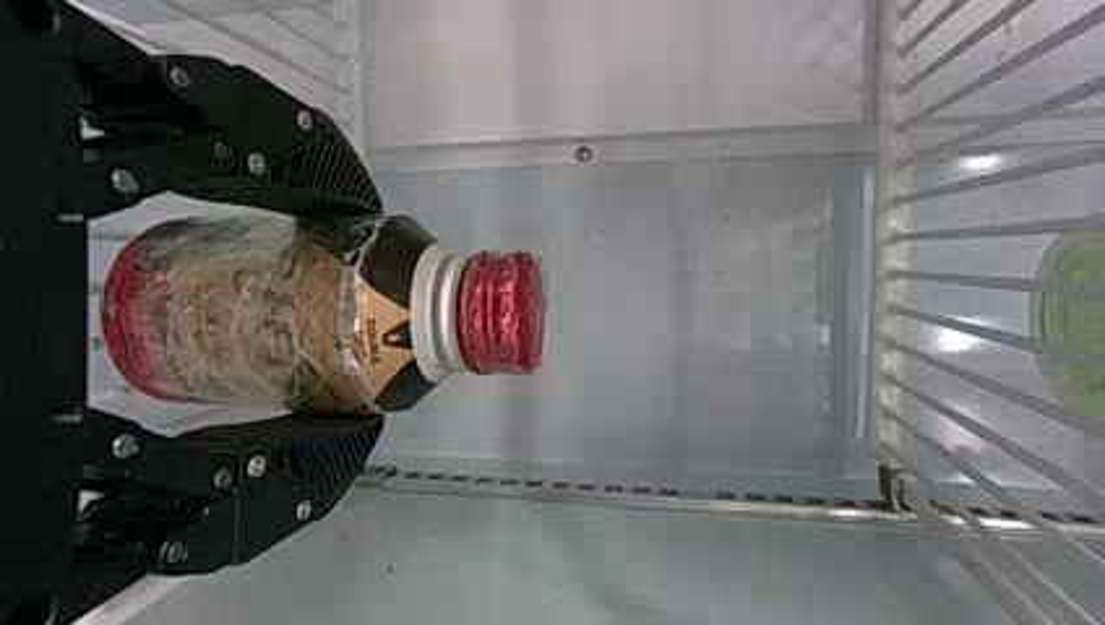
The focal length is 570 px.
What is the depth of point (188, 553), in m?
0.111
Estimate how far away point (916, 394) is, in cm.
24.5
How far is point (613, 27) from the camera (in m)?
0.299
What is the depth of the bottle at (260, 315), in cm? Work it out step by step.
Physical span ≈ 13.9 cm
Edge pixels: (102, 315), (543, 315)
Span in the image = 543 - 102 = 441 px
Distance from the camera = focal length × physical span / span in the image = 570 × 13.9 / 441 = 18.0 cm
